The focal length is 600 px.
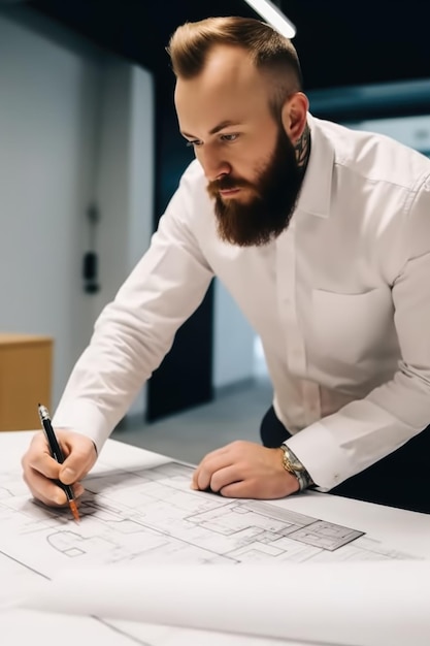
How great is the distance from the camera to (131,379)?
119 cm

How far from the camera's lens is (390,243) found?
1.02m

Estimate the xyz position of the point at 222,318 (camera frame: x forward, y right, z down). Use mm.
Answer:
(5285, 64, -41)

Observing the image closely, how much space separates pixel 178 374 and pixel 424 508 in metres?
3.41

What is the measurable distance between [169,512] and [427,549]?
343 mm

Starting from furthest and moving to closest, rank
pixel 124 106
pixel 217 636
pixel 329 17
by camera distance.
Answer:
pixel 124 106
pixel 329 17
pixel 217 636

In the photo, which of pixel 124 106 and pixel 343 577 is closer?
pixel 343 577

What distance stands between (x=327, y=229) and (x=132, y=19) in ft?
9.00

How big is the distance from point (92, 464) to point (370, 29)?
10.5ft

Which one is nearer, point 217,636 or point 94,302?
point 217,636

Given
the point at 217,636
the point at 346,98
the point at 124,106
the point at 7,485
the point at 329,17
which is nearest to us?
the point at 217,636

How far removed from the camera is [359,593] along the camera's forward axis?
559mm

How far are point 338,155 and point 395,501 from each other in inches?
26.3

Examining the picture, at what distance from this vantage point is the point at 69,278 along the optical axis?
3.81 metres

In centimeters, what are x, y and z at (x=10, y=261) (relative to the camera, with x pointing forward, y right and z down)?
(339, -116, -35)

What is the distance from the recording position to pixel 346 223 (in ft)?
3.55

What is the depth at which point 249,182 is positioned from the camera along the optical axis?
1.00 metres

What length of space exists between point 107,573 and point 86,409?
49 centimetres

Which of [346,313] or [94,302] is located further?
[94,302]

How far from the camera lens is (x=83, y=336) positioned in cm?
394

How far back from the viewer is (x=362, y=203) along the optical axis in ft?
3.49

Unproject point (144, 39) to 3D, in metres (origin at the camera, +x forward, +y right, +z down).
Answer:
(3.54, -0.41, -1.67)

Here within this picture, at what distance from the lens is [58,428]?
105cm
